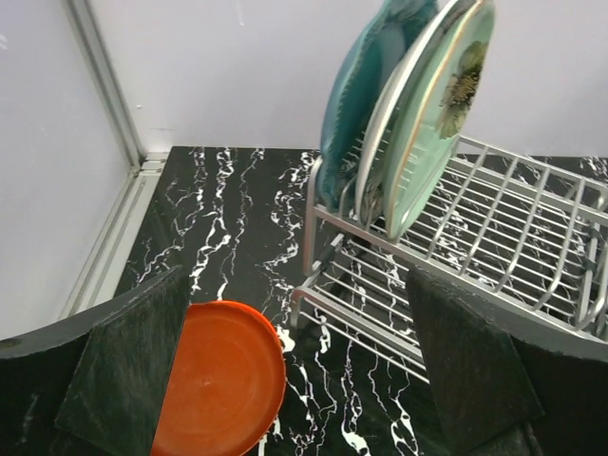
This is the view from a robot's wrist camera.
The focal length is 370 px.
whats the distance gripper tips -> the mint plate near [437, 114]
Use inches. Don't use digits.
Answer:
ten inches
Say whether the arm needs to shift left or right to align with the teal plate near [355, 95].
Answer:
right
Determine if the end effector, advanced 20 inches along its pointing direction, would still be short of the teal plate near [355, 95]. Return a boolean.
Answer:
false
